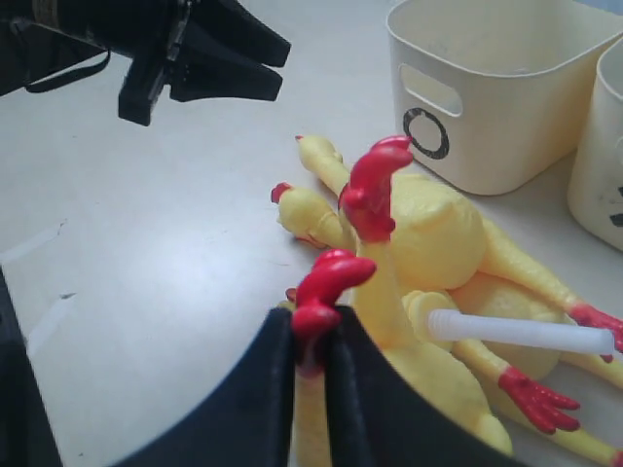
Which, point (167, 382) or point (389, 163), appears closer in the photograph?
point (389, 163)

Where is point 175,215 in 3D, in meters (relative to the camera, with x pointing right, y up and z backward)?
(-0.147, -0.001, -0.528)

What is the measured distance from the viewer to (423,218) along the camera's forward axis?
0.305 m

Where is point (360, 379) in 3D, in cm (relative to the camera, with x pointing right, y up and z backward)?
(0.9, -2.8, -8.2)

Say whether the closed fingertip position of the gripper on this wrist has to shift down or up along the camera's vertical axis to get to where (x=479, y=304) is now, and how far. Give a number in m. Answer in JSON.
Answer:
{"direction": "down", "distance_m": 0.029}

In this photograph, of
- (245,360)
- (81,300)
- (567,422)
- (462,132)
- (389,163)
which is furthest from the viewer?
(81,300)

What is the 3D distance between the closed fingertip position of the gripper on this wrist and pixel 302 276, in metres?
0.330

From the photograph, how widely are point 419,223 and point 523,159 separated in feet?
0.648

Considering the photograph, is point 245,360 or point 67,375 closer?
point 245,360

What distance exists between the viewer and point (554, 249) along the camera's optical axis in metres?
0.432

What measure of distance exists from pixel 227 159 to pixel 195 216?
0.095 meters

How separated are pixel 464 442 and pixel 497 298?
11.17 inches

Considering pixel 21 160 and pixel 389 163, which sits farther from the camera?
pixel 21 160

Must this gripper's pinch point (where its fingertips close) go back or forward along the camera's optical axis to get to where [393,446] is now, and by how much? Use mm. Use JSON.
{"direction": "back", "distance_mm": 58}

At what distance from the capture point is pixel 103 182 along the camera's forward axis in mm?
585

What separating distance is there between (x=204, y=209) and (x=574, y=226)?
14.55 inches

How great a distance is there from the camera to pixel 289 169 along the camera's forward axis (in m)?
0.555

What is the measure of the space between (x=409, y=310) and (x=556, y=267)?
0.204 m

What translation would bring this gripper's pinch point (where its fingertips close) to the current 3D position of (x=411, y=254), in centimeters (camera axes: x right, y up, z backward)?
(6.6, 0.6, -19.1)

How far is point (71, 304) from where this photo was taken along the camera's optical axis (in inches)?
18.32

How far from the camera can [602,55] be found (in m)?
0.370

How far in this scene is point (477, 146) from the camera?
1.425 feet

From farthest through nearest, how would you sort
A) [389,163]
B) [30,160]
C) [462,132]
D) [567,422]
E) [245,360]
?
[30,160]
[462,132]
[567,422]
[389,163]
[245,360]

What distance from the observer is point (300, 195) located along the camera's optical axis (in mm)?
441

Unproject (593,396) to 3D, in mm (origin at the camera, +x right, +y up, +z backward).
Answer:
(201, -129, -343)

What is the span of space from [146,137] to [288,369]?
593 millimetres

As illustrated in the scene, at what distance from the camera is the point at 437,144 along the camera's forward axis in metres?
0.474
